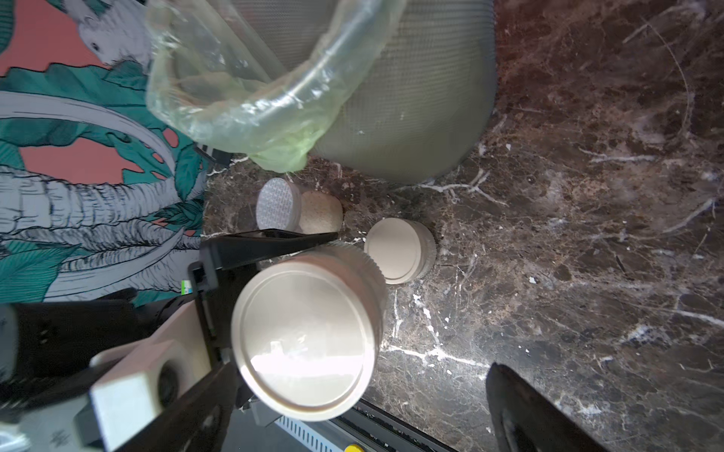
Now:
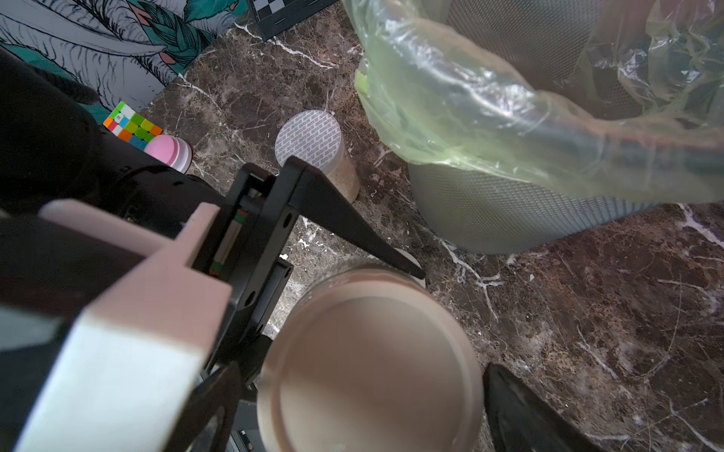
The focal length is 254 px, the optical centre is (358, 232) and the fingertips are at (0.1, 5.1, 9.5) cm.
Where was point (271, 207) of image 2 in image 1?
[211, 279]
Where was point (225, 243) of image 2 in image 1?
[207, 315]
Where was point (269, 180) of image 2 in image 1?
[202, 265]
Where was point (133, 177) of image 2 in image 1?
[161, 314]
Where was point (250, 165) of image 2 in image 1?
[190, 265]
